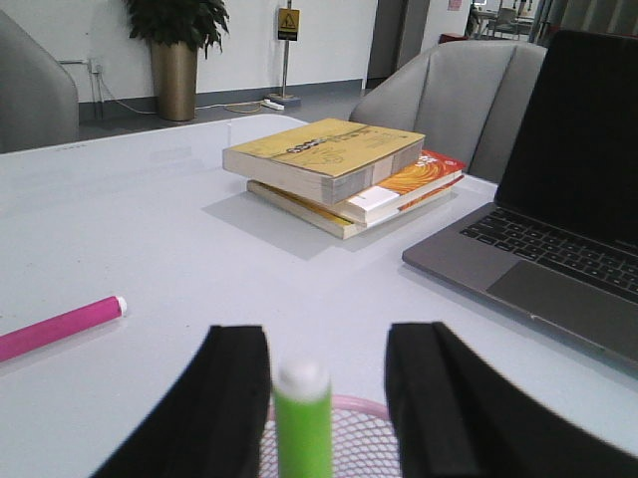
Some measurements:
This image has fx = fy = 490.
Point (251, 196) is at a depth of 0.57 m.
The estimated distance from point (617, 429) to point (589, 103) is 0.35 m.
Measured in 3D, the distance from point (514, 403) to point (569, 238) is 0.51 m.
Measured point to point, point (478, 127) and point (182, 208) are 0.68 m apart.
Seen from the camera, point (569, 238) lies at a depth of 0.53 m.
The distance between the lens and point (589, 103) is 0.52 m.
